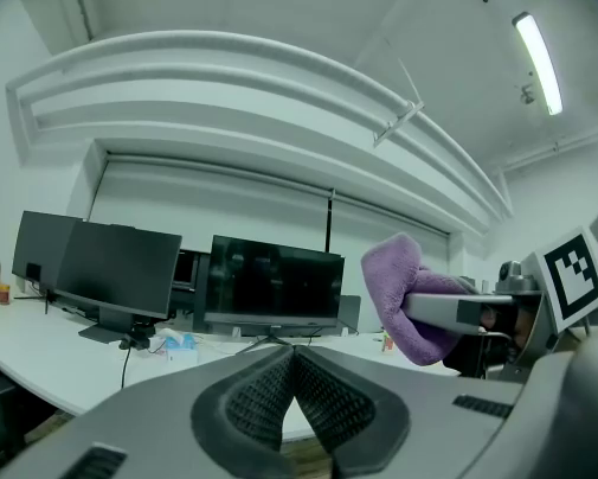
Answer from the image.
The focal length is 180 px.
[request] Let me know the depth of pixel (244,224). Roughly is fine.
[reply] 1.20m
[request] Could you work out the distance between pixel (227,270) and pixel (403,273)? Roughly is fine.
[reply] 0.69m
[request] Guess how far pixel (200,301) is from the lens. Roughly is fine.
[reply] 1.05m
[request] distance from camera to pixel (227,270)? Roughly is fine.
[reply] 0.71m
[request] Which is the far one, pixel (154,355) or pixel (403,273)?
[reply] Pixel (154,355)
